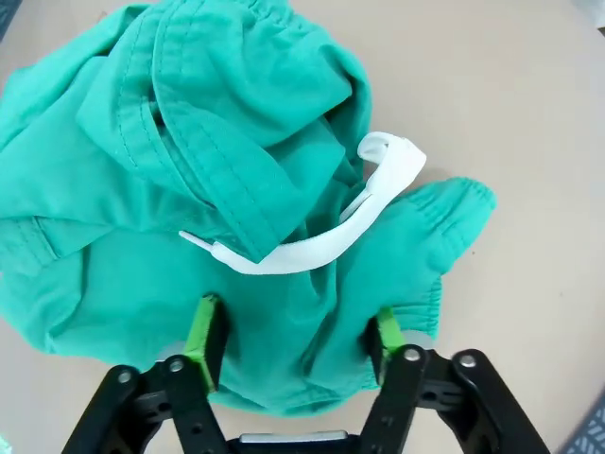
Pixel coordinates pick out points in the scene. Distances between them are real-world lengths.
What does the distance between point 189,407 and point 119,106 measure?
0.088 metres

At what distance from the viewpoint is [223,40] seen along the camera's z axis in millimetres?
88

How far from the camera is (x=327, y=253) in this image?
10.6 cm

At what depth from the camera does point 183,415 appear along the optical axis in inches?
3.04

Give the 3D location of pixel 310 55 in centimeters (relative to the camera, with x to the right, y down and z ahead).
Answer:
(0.1, -5.4, 9.5)

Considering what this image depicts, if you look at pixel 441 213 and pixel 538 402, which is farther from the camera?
pixel 538 402

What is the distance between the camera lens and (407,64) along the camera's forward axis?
0.164m

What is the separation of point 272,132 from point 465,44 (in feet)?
0.475

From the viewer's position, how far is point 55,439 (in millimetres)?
193

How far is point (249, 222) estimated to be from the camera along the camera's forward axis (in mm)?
92

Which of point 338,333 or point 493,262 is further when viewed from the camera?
point 493,262

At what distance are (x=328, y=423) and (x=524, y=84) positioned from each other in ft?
0.772

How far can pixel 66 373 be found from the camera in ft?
0.608

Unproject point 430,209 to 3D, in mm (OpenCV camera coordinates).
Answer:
(46, -9, 122)

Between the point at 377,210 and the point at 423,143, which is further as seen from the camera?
the point at 423,143

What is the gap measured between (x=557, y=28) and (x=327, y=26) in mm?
164

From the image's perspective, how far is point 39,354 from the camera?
18.5cm
